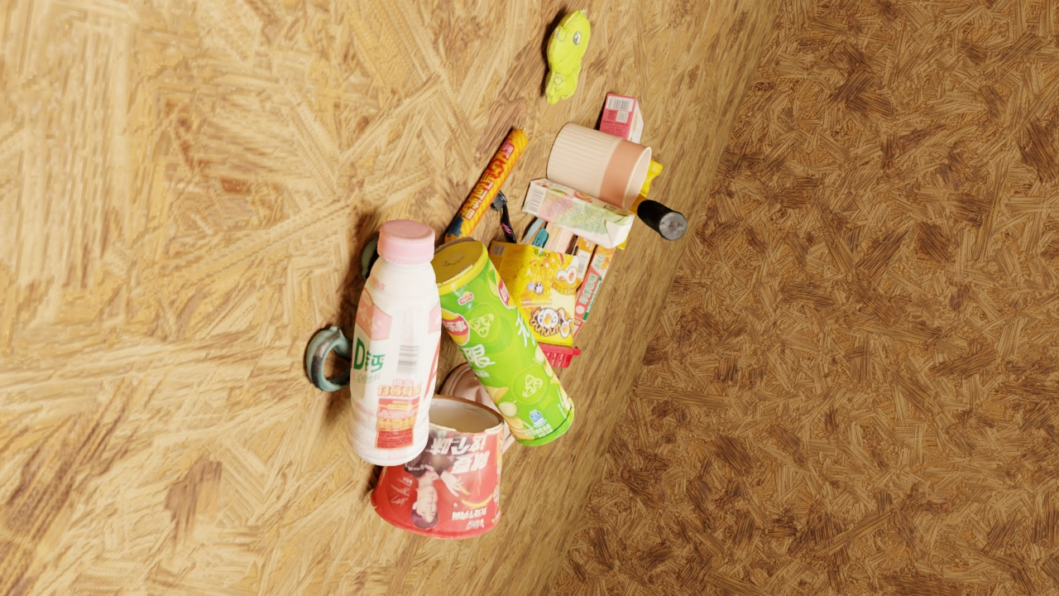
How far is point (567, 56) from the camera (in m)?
0.775
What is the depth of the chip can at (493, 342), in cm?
72.7
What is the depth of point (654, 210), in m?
0.923
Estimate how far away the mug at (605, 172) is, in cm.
94.1
